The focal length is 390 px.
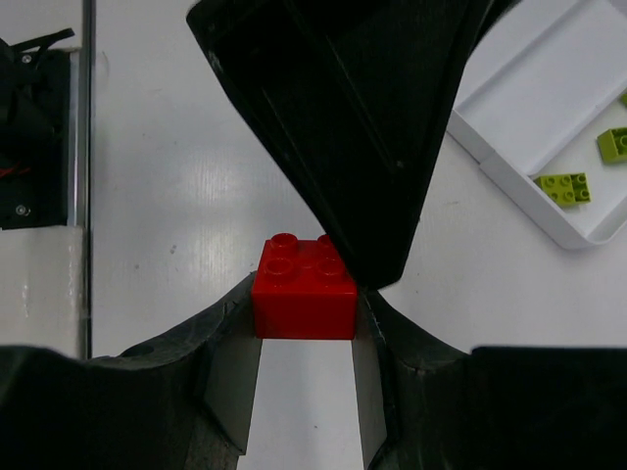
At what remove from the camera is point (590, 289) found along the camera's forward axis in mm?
392

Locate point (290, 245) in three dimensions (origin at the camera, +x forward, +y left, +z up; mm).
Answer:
(133, 11, -4)

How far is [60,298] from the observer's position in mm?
382

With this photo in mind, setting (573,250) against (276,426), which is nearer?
(276,426)

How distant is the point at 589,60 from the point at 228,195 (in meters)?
0.435

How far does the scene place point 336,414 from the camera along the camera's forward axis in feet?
1.209

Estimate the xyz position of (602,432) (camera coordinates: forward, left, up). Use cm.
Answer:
(2.9, -2.2, -1.5)

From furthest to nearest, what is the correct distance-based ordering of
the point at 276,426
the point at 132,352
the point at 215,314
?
the point at 276,426
the point at 215,314
the point at 132,352

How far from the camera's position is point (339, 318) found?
11.9 centimetres

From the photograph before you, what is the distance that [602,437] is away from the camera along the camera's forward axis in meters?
0.029

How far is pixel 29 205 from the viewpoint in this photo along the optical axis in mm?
393

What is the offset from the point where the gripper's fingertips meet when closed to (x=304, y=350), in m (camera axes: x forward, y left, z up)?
(0.230, 0.012, -0.097)

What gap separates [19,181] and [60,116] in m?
0.081

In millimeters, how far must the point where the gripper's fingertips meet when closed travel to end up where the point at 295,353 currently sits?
251

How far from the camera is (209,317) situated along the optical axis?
0.319ft

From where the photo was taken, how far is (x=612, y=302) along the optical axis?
390mm

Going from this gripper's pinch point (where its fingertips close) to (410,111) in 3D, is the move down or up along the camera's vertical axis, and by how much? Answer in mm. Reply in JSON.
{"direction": "up", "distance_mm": 48}

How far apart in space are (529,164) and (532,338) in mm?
183

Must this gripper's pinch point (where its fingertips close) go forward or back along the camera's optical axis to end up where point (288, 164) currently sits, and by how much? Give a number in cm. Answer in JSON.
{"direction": "back", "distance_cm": 4.7}

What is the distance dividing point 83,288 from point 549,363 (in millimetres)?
442

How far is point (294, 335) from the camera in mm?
123

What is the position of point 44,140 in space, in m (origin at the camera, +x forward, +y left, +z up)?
(0.394, 0.286, 0.096)

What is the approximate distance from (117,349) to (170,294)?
7.4cm

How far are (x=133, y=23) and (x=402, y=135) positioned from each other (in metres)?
0.477

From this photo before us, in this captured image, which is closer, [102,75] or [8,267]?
[8,267]

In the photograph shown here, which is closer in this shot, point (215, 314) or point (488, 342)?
point (215, 314)

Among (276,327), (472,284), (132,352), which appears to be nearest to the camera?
(132,352)
